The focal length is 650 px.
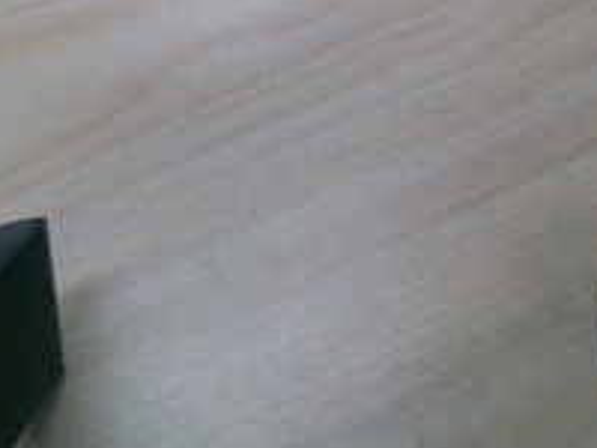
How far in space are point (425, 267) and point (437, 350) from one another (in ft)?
0.047

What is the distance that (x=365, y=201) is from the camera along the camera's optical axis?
11.6 cm

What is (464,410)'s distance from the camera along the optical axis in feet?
0.331

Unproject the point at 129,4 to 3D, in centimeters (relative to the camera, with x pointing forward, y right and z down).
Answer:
(13.5, -3.6, -4.7)

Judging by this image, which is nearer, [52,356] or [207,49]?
[52,356]

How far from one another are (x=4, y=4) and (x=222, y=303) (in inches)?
3.24

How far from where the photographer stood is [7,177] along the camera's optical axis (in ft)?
0.377

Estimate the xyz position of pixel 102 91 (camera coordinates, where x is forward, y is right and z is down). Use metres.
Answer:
(0.124, -0.038, -0.026)

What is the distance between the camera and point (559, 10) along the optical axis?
0.138 meters

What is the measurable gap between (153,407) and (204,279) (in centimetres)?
2.2

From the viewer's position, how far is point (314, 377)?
0.334ft

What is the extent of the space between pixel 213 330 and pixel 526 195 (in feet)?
0.199

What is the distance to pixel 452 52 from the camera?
0.434ft

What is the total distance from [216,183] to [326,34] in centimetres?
4.1

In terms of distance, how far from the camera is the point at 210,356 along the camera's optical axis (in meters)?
0.102

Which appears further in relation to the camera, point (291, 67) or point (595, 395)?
point (291, 67)

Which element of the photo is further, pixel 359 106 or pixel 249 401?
pixel 359 106

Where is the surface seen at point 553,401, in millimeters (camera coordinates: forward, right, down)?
(102, 39, 27)

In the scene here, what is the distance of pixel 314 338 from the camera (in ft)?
0.343

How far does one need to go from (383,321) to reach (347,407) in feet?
0.050

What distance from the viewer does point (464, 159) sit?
0.396ft
